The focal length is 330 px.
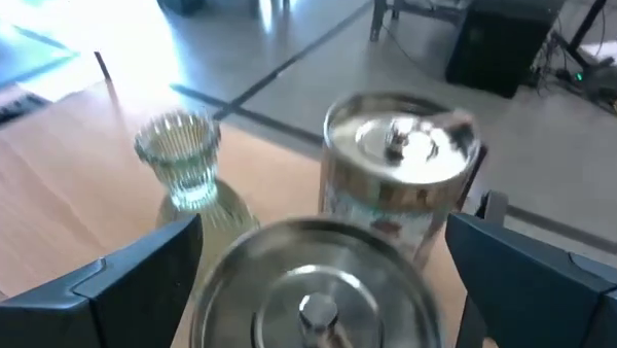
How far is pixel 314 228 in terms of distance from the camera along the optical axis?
0.117 metres

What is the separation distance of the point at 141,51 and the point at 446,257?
2877mm

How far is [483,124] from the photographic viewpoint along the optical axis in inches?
79.84

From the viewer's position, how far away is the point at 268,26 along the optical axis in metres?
2.935

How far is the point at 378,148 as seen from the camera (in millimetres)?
153

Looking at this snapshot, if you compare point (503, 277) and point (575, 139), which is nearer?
point (503, 277)

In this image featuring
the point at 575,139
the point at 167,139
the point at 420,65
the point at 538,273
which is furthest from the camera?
the point at 420,65

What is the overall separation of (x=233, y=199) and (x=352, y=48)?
8.921ft

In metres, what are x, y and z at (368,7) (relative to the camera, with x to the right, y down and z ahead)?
(0.616, -1.699, 3.401)

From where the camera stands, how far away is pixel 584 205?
1581 millimetres

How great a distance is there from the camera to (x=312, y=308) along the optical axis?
0.321 feet

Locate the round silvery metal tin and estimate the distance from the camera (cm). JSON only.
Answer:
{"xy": [319, 290], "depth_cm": 10.4}

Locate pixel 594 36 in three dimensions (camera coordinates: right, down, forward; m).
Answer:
(2.242, -1.073, 2.625)

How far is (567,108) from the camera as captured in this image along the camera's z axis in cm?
218.1

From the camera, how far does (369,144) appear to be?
6.07 inches

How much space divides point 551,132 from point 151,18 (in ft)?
10.719

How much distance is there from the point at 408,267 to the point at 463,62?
2.476 m

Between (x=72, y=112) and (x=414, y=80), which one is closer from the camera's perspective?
(x=72, y=112)
